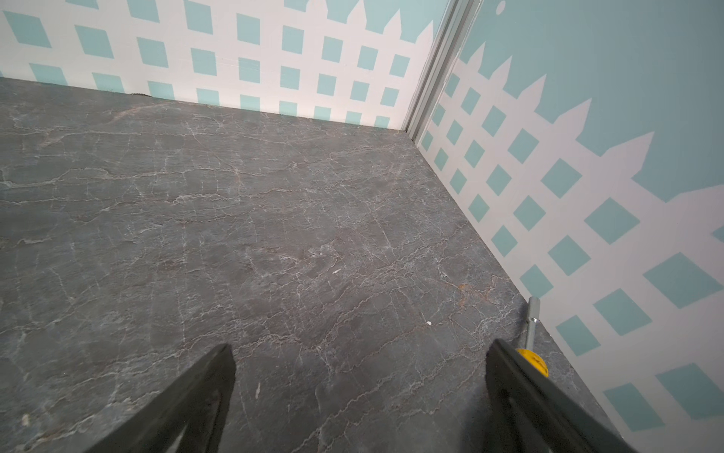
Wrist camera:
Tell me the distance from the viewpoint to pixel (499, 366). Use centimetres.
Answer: ~8.7 cm.
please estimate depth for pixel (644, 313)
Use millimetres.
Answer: ~214 mm.
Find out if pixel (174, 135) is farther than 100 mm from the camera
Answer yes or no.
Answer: Yes.
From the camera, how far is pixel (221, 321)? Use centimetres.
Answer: ~17.9 cm.
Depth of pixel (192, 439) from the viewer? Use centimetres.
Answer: ~7.9 cm.
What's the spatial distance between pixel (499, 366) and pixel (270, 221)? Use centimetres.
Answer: ~21.7 cm.
